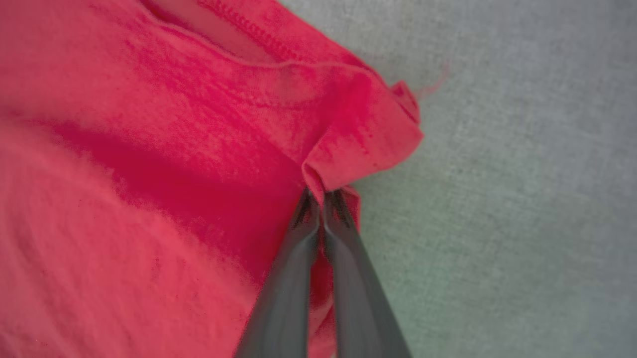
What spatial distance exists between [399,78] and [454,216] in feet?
0.202

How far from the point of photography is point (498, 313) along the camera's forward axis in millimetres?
112

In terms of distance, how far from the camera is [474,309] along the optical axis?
11.1 centimetres

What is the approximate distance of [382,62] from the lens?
0.302 ft

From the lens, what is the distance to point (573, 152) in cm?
9.8

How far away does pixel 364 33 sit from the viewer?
9.1cm

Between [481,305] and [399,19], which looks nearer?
[399,19]

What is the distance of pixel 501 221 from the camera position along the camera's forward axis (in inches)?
4.04

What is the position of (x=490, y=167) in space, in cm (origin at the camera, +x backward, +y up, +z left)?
(-9.9, 0.4, -7.2)

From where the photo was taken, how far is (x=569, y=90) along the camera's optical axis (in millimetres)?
94

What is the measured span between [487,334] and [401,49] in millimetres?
138

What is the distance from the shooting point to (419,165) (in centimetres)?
9.9

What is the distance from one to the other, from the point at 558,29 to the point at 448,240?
0.097m

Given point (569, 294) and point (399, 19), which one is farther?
point (569, 294)

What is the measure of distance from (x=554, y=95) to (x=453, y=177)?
53 millimetres

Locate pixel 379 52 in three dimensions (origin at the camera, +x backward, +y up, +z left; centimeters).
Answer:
(-9.2, 4.7, -2.4)
